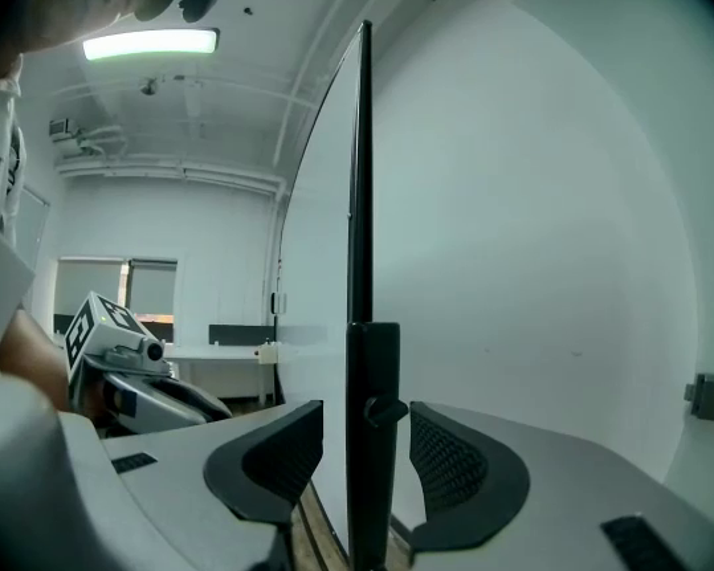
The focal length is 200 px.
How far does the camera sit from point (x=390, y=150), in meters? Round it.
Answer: 1.02 meters.
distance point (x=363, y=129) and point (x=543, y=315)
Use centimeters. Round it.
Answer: 52 centimeters.
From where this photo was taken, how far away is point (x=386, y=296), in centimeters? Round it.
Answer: 92 centimeters.
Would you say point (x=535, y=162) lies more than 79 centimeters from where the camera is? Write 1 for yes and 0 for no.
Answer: 0
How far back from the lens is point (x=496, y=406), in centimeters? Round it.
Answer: 43 centimeters.
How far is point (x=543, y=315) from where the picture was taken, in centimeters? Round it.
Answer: 36 centimeters.
